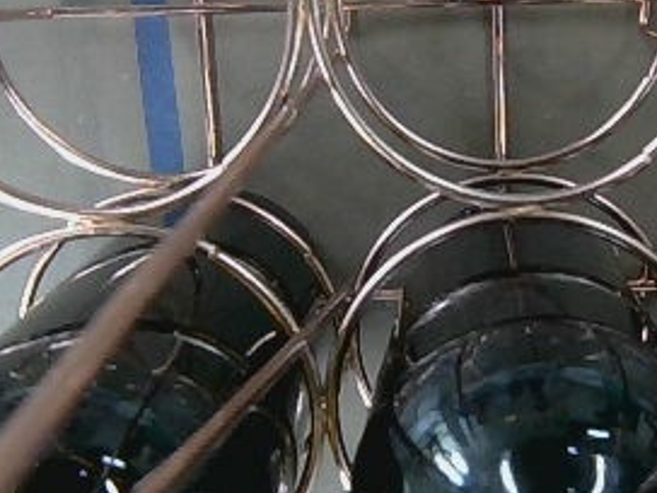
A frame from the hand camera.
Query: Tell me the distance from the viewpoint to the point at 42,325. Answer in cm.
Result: 22.8
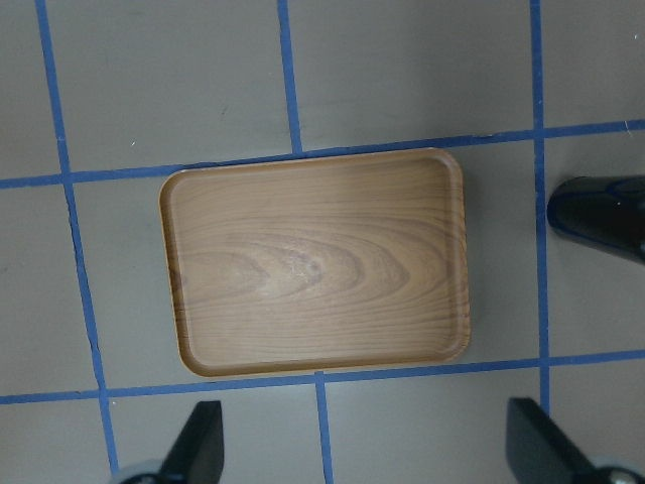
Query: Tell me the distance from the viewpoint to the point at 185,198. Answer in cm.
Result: 48.6
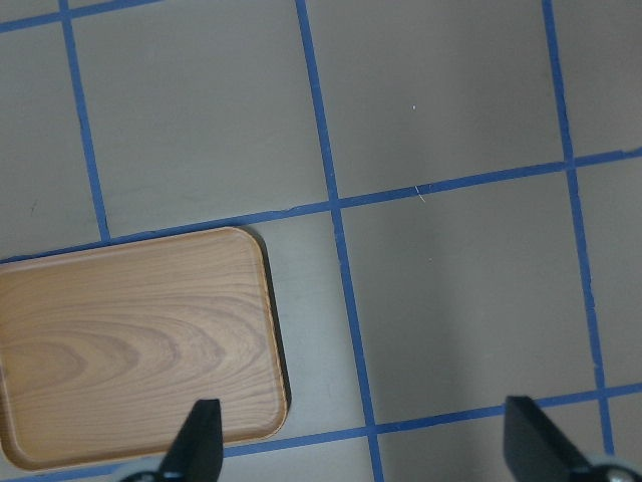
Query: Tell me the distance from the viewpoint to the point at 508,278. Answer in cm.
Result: 48.1
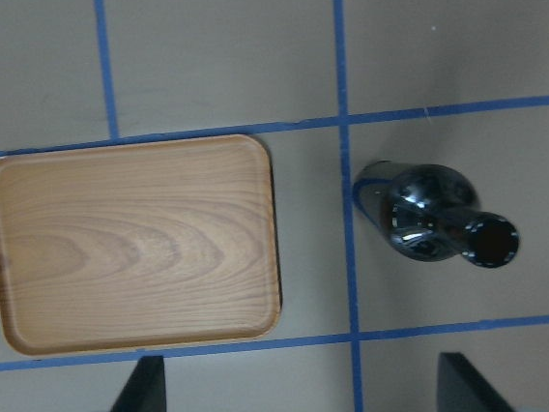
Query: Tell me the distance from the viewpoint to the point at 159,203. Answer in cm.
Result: 48.2
